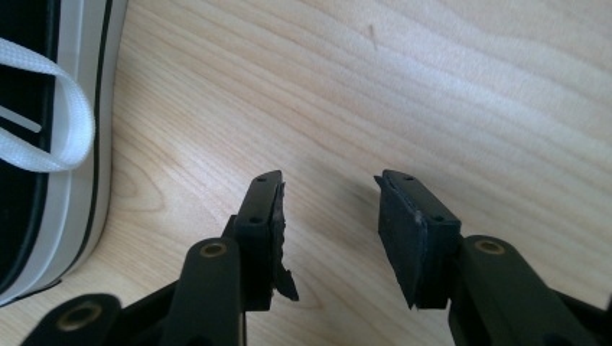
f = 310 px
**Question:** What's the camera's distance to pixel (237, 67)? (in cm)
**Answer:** 12.6 cm or so.

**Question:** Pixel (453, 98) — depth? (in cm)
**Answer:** Approximately 11.6 cm.

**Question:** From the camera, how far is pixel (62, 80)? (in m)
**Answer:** Maybe 0.100 m.

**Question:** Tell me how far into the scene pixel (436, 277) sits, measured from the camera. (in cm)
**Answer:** It's 7.3 cm away.

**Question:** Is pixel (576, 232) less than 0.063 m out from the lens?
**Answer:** no

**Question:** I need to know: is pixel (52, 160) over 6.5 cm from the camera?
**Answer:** yes

